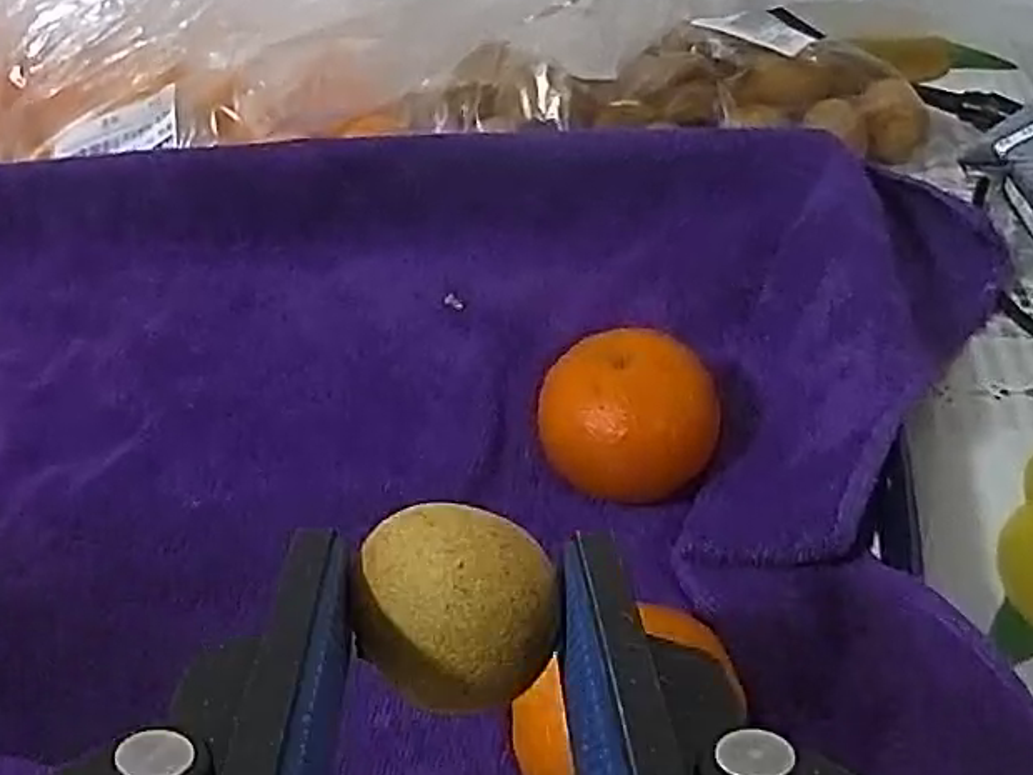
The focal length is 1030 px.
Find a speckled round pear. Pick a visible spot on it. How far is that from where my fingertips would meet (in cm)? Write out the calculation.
Where the fingertips would meet: at (461, 584), depth ≈ 12.9 cm
Speckled round pear: at (455, 602), depth ≈ 10.7 cm
Ahead = object depth - fingertip depth = 10.7 - 12.9 = -2.2 cm
Right of the fingertips ≈ -0.1 cm
Down from the fingertips ≈ -0.4 cm
Straight-line distance = √(ahead² + right² + down²) = √((-2.2)² + (-0.1)² + (-0.4)²) = 2.2 cm
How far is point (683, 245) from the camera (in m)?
0.280
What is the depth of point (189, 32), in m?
0.340
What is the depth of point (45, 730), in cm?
20.5
